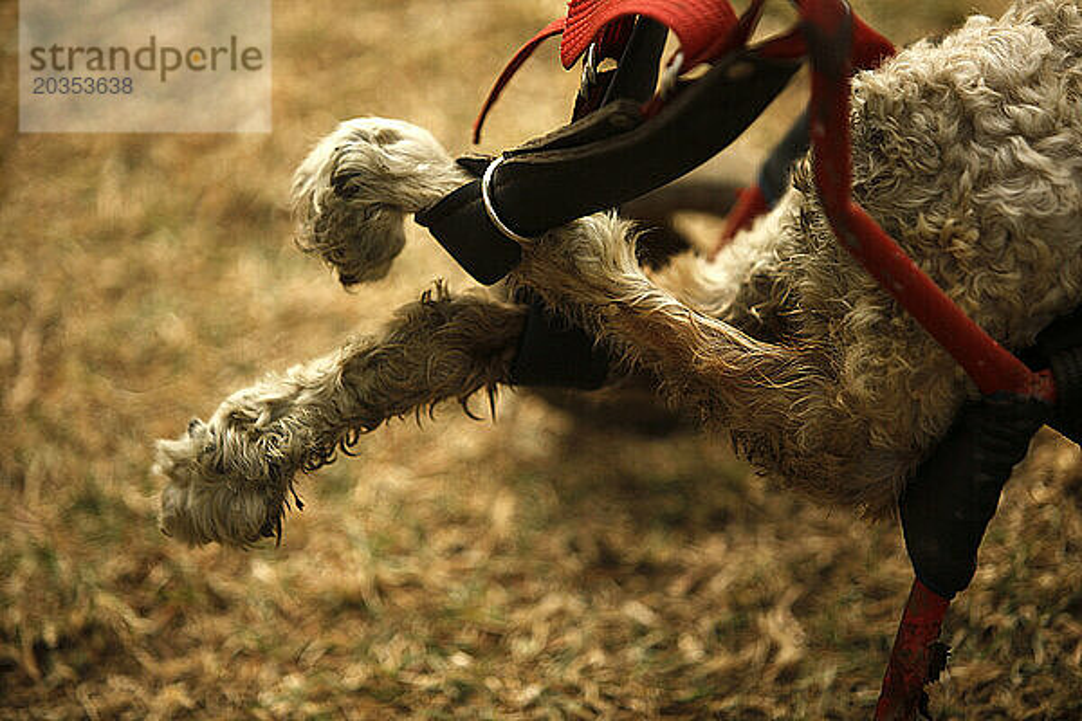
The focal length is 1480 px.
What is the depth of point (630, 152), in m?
0.513
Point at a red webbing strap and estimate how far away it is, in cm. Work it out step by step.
Location: (513, 71)
Endpoints: (473, 139), (559, 18)
Span in pixels = √((559 - 473)² + (139 - 18)²) = 148 px
Real span ≈ 5.8 cm
Distance from the camera = focal length × real span / span in pixels = 1480 × 5.8 / 148 = 58.0 cm
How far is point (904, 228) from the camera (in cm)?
54.3
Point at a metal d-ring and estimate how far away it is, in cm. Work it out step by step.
Location: (493, 208)
Endpoints: (485, 168), (516, 242)
Span in pixels = √((516 - 485)² + (242 - 168)²) = 80 px
Real span ≈ 3.0 cm
Distance from the camera = focal length × real span / span in pixels = 1480 × 3.0 / 80 = 55.5 cm
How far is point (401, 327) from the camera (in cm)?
62.2
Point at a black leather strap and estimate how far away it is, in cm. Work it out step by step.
Location: (605, 161)
Endpoints: (442, 244), (799, 63)
Span in pixels = √((799 - 442)² + (244 - 63)²) = 400 px
Real span ≈ 14.2 cm
Distance from the camera = focal length × real span / span in pixels = 1480 × 14.2 / 400 = 52.5 cm
